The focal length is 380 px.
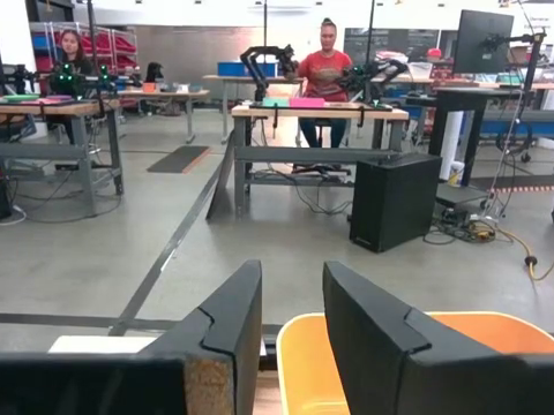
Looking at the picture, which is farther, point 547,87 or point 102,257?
point 547,87

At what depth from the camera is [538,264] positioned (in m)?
2.338

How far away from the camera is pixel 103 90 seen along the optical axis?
2.948 metres

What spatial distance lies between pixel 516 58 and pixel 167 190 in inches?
121.95

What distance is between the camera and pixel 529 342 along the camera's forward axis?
28.5 cm

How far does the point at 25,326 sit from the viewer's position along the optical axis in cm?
161.6

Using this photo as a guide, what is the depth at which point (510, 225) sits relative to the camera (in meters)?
2.885

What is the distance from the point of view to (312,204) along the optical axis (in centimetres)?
309.8

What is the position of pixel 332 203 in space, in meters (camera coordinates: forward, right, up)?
(3.112, 0.456, 0.033)

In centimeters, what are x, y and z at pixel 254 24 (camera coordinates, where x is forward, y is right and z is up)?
(507.8, -31.3, 249.0)

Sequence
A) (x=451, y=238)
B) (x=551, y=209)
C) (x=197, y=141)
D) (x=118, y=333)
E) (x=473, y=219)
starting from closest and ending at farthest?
(x=118, y=333), (x=451, y=238), (x=473, y=219), (x=551, y=209), (x=197, y=141)

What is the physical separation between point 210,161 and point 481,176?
281.0 cm

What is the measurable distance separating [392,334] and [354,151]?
8.421ft

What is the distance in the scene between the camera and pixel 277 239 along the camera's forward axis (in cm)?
256.5

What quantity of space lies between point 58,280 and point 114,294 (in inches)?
14.72

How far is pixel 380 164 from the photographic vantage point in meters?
2.278

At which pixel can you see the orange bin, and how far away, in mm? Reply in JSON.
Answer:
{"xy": [487, 332], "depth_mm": 302}

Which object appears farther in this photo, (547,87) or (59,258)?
(547,87)
